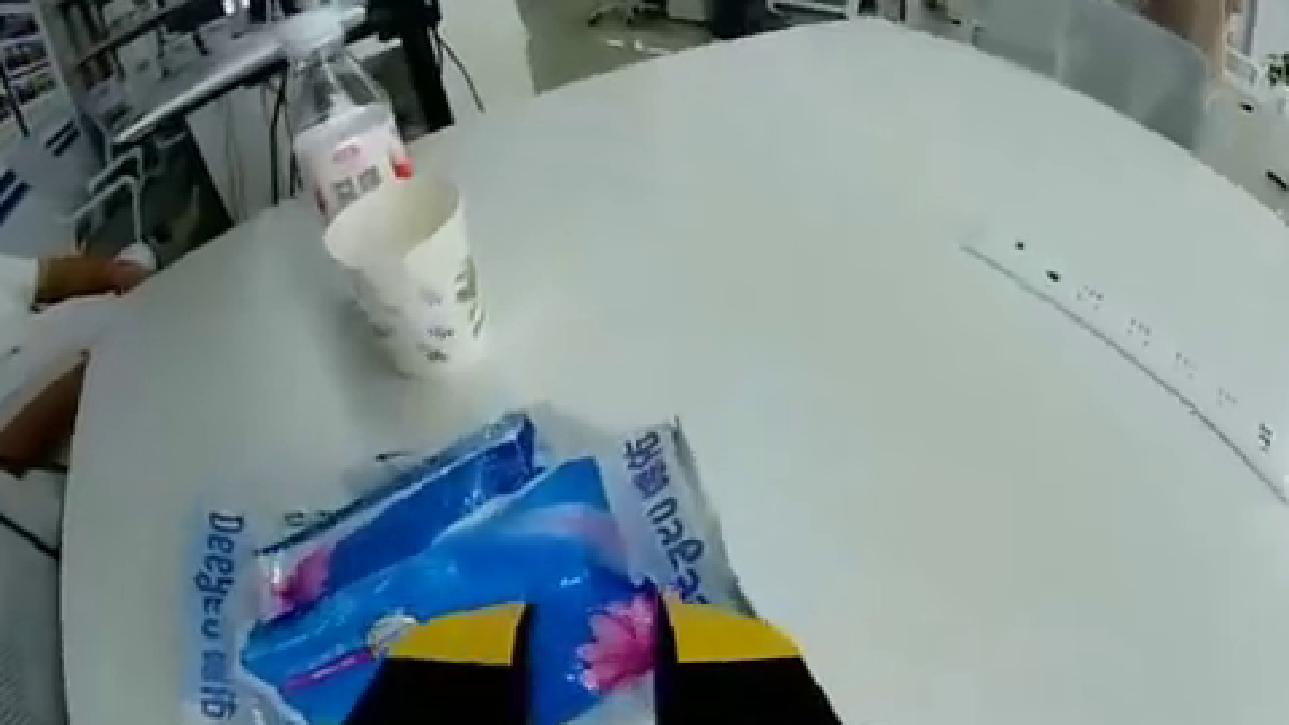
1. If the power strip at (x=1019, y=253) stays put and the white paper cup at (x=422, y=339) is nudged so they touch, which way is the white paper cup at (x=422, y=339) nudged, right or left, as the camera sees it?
right
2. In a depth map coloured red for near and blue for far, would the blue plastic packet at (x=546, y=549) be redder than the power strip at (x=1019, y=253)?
yes
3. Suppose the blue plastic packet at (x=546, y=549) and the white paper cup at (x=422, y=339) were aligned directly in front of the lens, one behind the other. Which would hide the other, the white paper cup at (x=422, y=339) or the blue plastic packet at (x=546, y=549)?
the blue plastic packet
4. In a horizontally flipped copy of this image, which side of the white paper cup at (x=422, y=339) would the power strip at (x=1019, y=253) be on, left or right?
left
